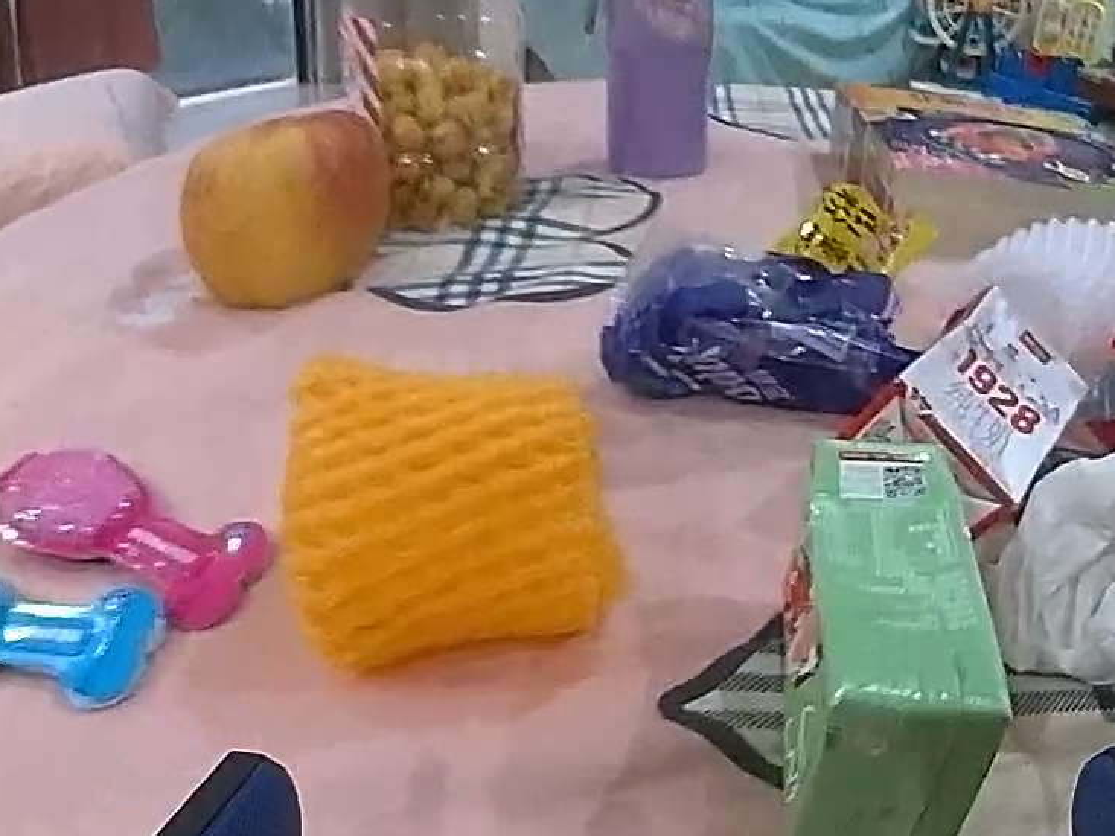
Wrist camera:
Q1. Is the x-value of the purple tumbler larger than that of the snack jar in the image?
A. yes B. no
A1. A. yes

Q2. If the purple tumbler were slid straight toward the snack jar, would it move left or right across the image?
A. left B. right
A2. A. left

